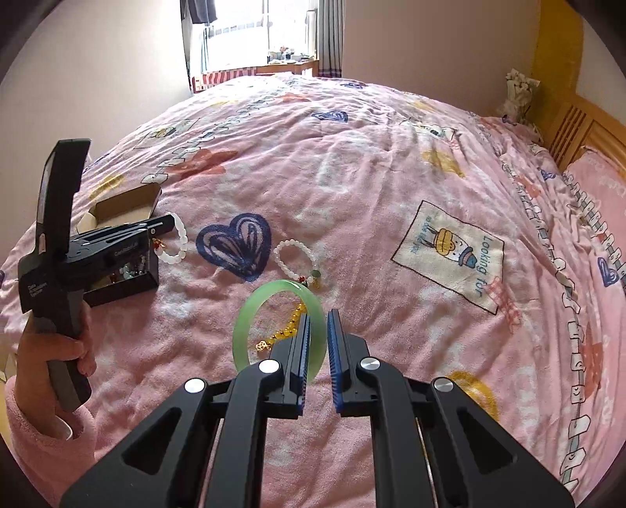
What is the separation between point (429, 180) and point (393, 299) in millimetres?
318

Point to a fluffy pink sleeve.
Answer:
(42, 441)

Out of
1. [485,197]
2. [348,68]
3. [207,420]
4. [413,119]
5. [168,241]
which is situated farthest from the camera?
[348,68]

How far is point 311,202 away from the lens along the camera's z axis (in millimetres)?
389

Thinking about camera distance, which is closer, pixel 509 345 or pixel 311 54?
pixel 509 345

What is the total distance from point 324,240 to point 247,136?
0.408 meters

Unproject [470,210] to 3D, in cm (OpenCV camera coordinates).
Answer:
(30.8, -9.4, 40.3)

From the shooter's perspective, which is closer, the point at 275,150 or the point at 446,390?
the point at 446,390

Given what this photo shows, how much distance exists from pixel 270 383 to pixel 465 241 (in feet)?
1.308

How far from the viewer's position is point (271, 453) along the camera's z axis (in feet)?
0.575

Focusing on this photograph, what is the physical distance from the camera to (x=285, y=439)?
186 mm

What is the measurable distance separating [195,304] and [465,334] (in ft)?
1.151

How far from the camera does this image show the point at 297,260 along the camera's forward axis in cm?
33.3

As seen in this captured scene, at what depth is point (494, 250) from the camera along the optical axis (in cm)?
34.3

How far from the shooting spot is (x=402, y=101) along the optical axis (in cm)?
86.8

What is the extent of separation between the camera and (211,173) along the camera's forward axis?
44.2cm

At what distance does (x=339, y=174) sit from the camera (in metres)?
0.452

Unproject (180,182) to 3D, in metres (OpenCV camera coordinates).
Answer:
(-0.283, -0.159, 0.433)
